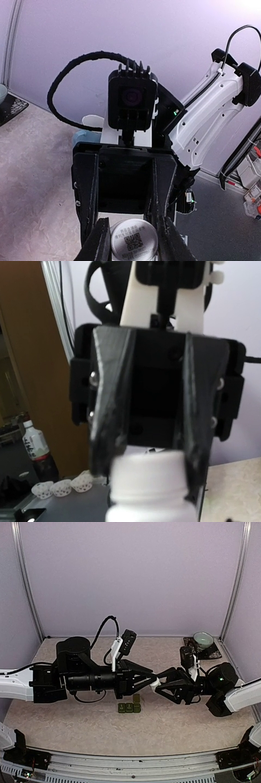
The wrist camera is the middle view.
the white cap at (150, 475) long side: 2 centimeters
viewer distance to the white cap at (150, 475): 8 centimeters
